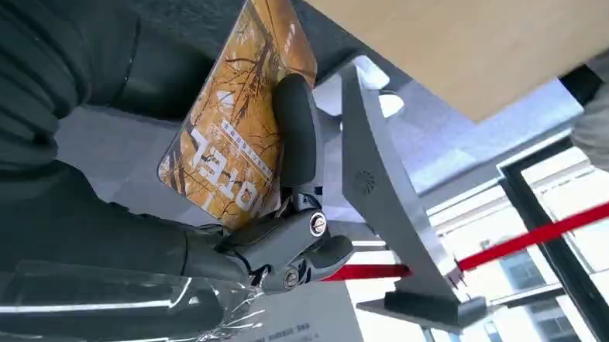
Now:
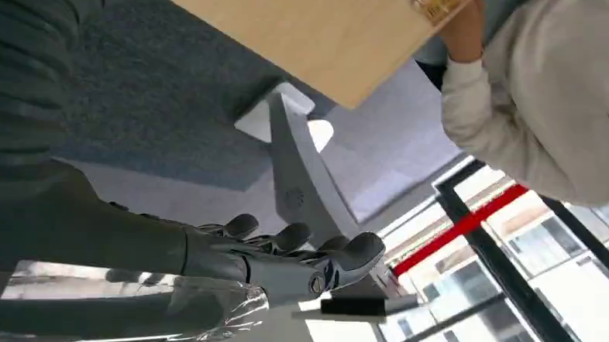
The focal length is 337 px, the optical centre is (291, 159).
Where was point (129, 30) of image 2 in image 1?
out of view
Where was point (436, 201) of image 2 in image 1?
[498, 183]
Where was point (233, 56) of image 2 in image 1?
[312, 24]
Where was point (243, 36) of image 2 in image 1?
[399, 57]
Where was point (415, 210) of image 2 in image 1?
[475, 189]
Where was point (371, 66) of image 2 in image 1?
[523, 83]
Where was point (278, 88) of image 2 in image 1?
[354, 61]
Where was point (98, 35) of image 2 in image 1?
[178, 0]
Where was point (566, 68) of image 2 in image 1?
out of view
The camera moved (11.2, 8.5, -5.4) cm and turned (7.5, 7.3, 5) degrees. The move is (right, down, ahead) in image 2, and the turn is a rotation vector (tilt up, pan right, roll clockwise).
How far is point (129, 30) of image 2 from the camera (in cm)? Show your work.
Match in image 1: out of view, so can't triangulate
Estimated depth ≈ 110.8 cm
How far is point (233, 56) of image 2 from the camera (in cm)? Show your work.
Match in image 1: (312, 24)
Lens distortion: small
With the camera's turn undone = (312, 24) rotated by (-7.5, -7.3, -5) degrees = (260, 73)
Parallax in x = 260 − 233 = 27 px
Pixels from centre = 260 − 291 = -31 px
Depth = (focal length × move right − pixels from centre × move ahead) ÷ parallax = (337 × 11.2 − (-31) × (-5.4)) ÷ 27 = (3774.4 − 167.4) ÷ 27 = 3607 ÷ 27 = 133.6 cm
